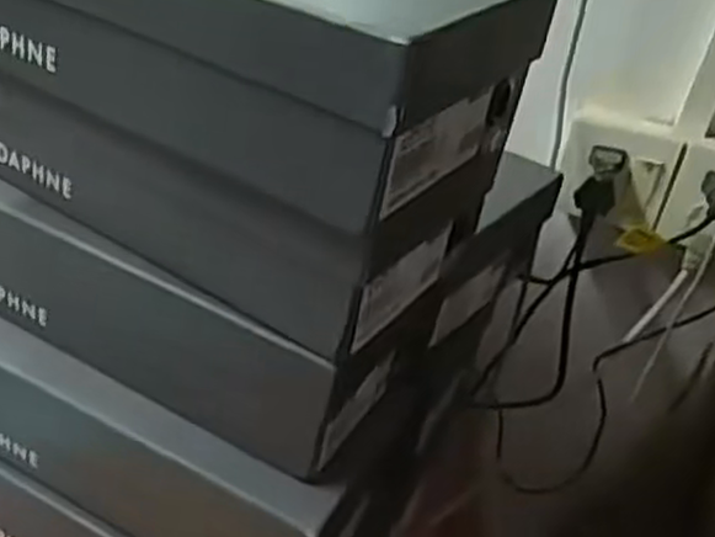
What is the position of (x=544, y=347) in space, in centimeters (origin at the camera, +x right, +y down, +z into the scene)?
(16.6, 7.2, 83.5)

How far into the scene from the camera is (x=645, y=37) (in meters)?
0.729

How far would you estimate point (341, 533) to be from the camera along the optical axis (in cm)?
57.6

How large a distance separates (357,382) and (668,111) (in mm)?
384

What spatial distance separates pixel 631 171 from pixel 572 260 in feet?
0.298

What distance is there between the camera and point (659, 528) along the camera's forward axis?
2.952ft

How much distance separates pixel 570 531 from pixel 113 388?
56.1cm

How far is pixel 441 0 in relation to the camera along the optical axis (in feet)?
1.298

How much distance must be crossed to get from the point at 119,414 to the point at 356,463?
15.7cm

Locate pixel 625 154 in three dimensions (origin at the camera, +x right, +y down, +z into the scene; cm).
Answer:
(21.2, -9.2, 74.6)

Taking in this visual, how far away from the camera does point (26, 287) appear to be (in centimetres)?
57.7

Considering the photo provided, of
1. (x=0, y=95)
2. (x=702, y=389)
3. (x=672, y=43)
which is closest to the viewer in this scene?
(x=0, y=95)

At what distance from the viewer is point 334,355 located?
1.543 feet

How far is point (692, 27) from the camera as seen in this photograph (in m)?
0.718

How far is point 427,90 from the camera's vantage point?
0.379 meters

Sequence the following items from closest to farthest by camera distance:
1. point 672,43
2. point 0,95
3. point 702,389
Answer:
point 0,95 < point 672,43 < point 702,389

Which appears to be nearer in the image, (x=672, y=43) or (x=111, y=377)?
(x=111, y=377)

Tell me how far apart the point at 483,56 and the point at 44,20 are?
0.230 meters

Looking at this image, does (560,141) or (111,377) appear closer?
(111,377)

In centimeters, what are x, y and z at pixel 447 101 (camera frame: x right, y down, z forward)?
(3.9, -7.6, 40.8)

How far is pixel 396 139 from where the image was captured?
37.9cm

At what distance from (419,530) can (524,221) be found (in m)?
0.289
